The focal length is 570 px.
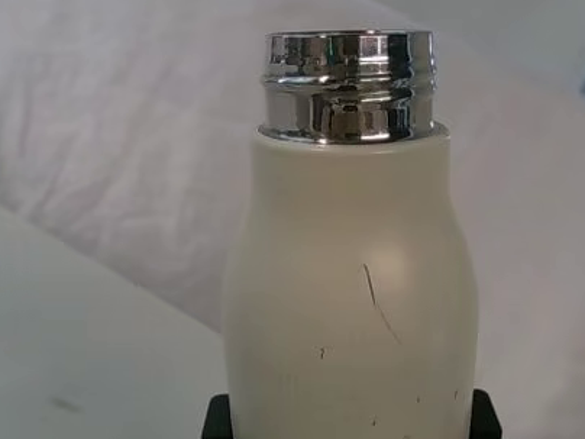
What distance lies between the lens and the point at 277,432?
14.1cm

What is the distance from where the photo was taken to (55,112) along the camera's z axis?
1.937ft

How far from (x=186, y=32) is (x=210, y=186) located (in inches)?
5.63

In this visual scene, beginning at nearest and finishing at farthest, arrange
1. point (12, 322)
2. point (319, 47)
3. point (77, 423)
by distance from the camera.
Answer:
1. point (319, 47)
2. point (77, 423)
3. point (12, 322)

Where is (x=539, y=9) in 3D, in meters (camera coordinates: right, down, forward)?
(0.289, -0.246, 0.651)

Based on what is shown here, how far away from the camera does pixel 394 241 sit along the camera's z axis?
0.13 m

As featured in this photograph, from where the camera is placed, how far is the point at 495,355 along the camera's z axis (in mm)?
489

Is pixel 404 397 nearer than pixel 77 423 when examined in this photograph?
Yes

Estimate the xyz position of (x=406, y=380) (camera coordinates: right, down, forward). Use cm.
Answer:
(2.7, 3.8, 13.2)

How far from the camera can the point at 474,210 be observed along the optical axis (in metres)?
0.48

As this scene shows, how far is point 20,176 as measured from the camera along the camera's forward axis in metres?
0.61

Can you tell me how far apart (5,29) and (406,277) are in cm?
60.0

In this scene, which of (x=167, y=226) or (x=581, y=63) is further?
(x=581, y=63)

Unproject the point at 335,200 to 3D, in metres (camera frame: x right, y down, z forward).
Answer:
(0.009, -0.004, 0.124)

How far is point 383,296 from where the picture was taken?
12.6 centimetres

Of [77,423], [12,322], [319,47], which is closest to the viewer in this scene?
[319,47]

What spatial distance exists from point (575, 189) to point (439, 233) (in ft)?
1.22

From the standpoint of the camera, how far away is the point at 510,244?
470 mm

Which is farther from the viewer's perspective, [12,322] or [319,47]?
[12,322]

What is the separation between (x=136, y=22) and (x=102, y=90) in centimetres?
7.5

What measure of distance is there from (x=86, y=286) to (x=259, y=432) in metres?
0.38

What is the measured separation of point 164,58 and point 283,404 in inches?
18.34

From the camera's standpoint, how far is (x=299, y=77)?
0.12 meters
